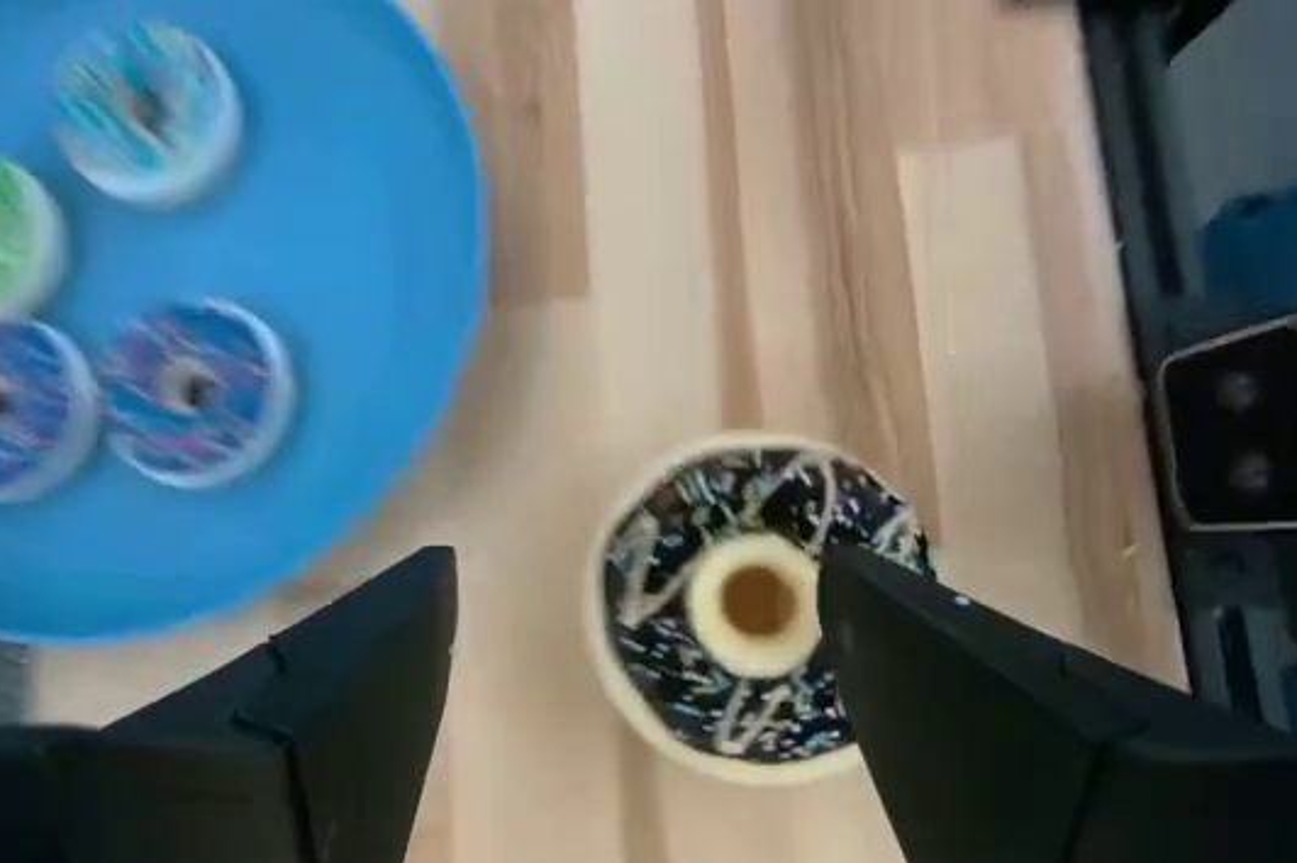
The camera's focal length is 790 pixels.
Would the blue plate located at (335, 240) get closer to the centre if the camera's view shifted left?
Yes.
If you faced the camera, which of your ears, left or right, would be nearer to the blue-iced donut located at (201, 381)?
Right.
